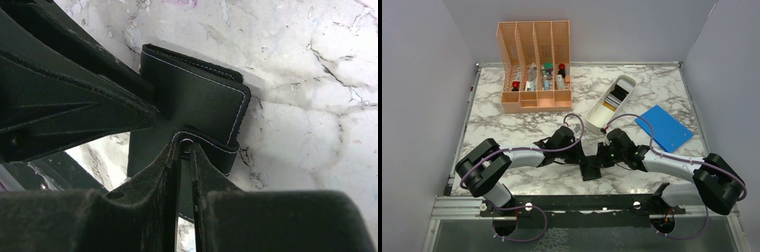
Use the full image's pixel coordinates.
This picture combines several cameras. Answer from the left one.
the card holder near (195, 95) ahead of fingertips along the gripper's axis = 2 cm
